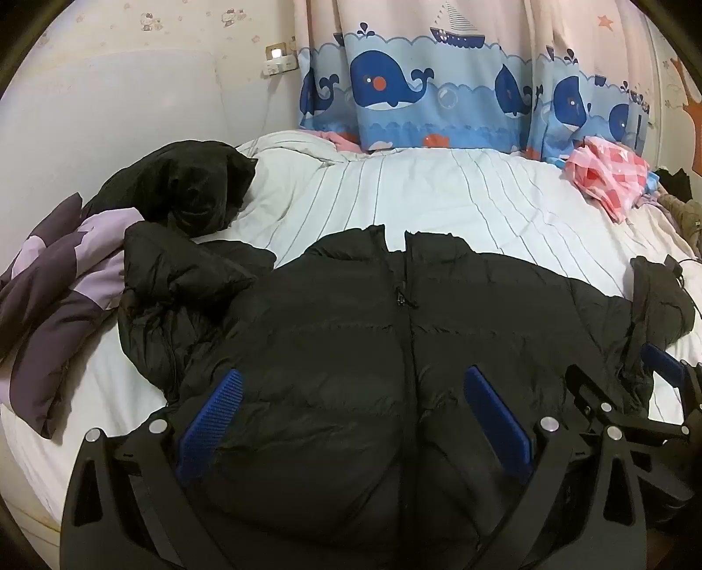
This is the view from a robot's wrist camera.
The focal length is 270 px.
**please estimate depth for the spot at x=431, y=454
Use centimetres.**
15.3

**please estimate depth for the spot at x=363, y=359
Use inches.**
9.3

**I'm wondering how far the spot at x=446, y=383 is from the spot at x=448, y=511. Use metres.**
0.108

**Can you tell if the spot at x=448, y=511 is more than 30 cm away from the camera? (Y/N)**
N.

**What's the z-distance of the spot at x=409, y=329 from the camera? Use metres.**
0.281

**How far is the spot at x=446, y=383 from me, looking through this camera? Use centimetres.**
20.3

